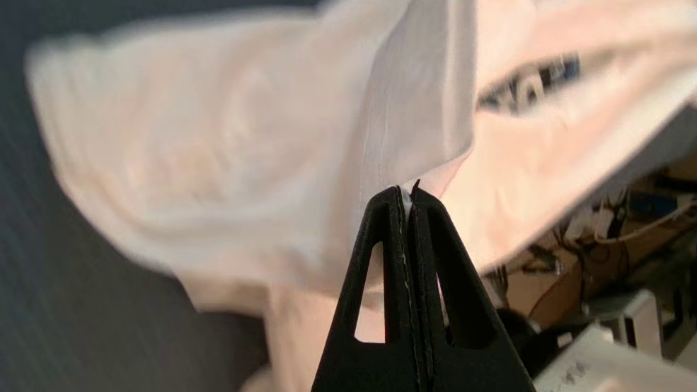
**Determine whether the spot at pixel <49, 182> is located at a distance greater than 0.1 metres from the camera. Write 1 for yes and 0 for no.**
1

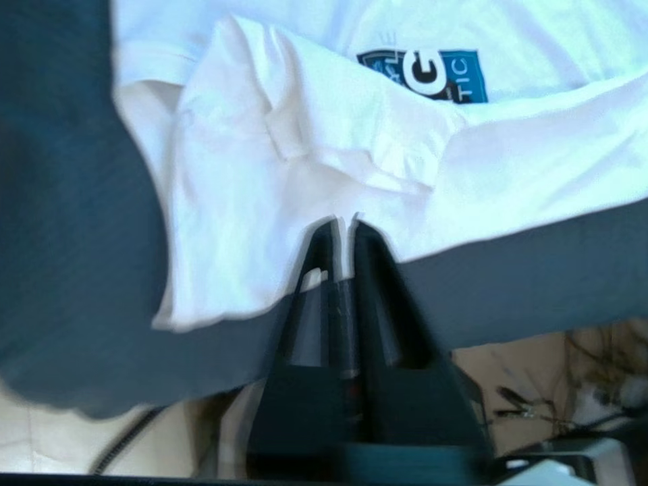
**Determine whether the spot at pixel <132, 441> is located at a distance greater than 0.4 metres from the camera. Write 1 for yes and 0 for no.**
1

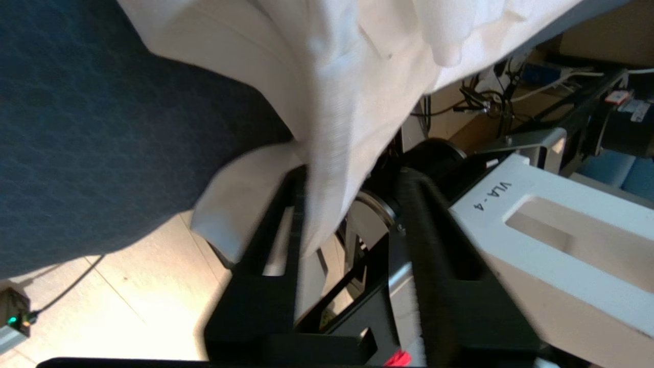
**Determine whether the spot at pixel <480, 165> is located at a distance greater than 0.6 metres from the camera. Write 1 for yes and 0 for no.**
0

